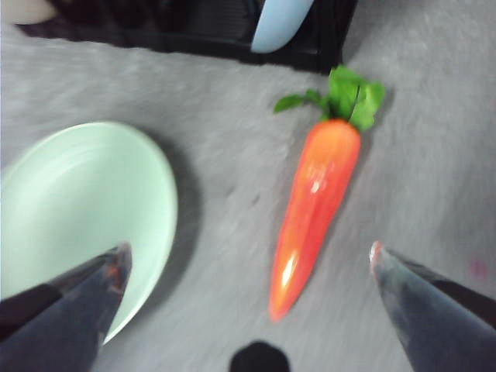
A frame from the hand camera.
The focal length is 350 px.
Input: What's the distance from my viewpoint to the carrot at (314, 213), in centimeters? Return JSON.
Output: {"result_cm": 24.0}
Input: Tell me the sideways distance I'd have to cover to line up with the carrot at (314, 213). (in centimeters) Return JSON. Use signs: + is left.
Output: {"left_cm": -4.2}
